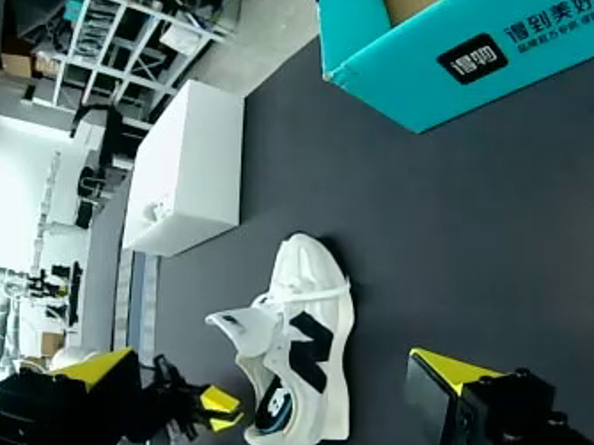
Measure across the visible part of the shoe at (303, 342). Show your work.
True span ≈ 14.9 cm
Opposite edges: (237, 364), (352, 326)
Span in pixels = √((352 − 237)² + (364 − 326)²) = 121 px
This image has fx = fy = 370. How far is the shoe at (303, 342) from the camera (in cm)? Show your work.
Depth = focal length × true span / span in pixels = 370 × 14.9 / 121 = 45.6 cm
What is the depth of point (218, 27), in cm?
314.9
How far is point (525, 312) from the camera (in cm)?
27.9
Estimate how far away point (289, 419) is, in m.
0.392
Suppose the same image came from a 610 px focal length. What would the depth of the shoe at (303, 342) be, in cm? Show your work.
Depth = focal length × true span / span in pixels = 610 × 14.9 / 121 = 75.1 cm
